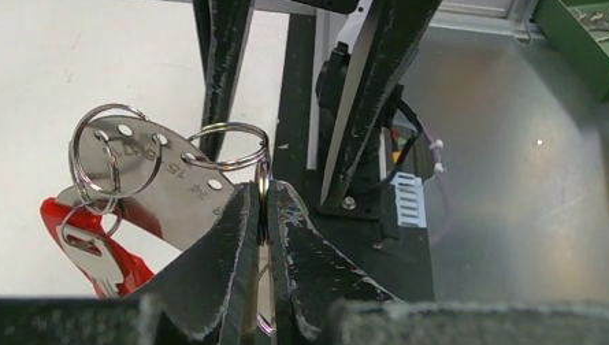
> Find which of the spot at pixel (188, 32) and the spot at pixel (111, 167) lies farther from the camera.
From the camera's viewpoint, the farther of the spot at pixel (188, 32) and the spot at pixel (111, 167) is the spot at pixel (188, 32).
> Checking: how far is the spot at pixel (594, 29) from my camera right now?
As far as I can tell, the spot at pixel (594, 29) is 854 mm from the camera.
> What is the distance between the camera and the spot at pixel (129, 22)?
The spot at pixel (129, 22) sits 776 mm from the camera.
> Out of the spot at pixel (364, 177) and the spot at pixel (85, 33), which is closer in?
Of the two, the spot at pixel (364, 177) and the spot at pixel (85, 33), the one nearest the camera is the spot at pixel (364, 177).
